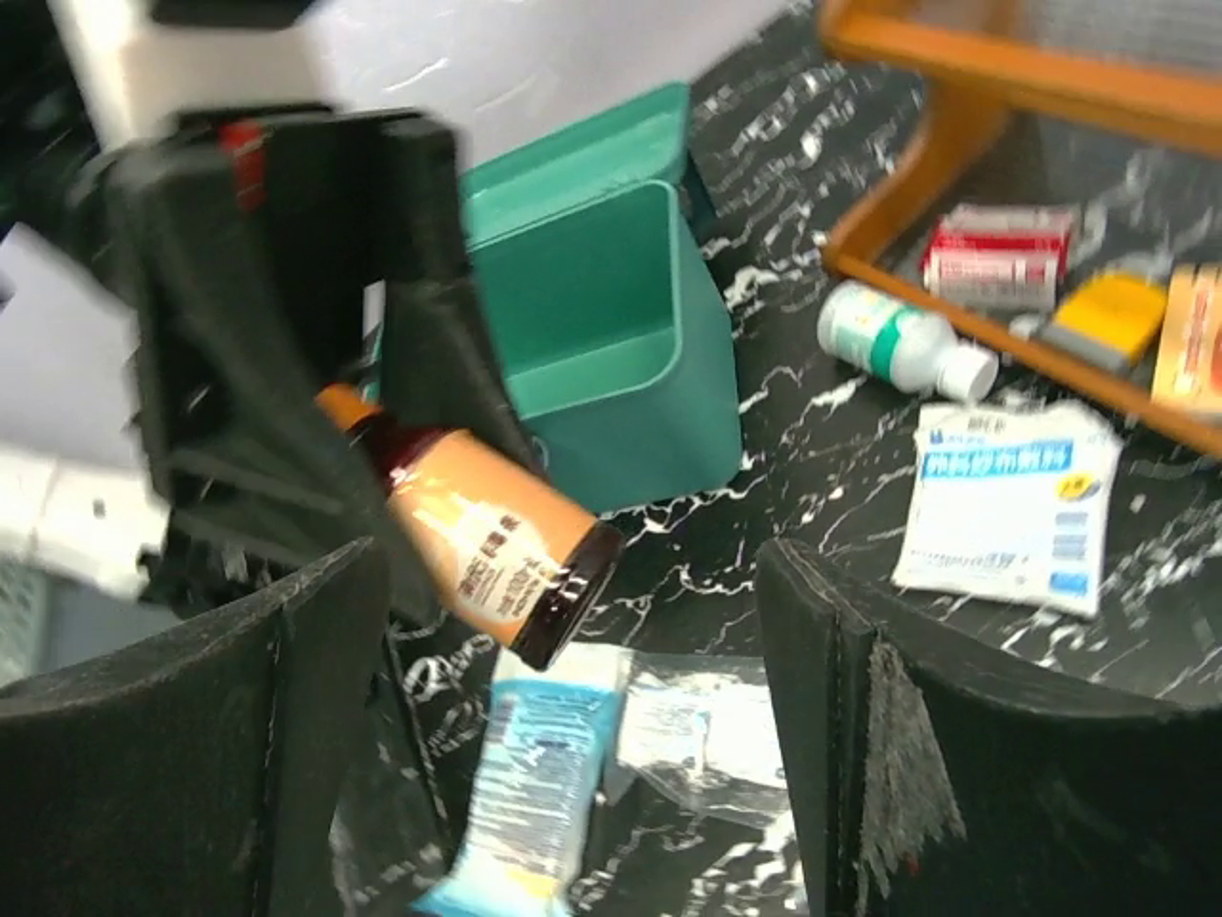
### length the white bottle at pixel 905,344 please
It's 103 mm long.

### How about the white bottle at pixel 905,344, does it exceed 20 mm across?
Yes.

### Distance, the packet at pixel 1007,514 to the white bottle at pixel 905,344?
About 106 mm apart.

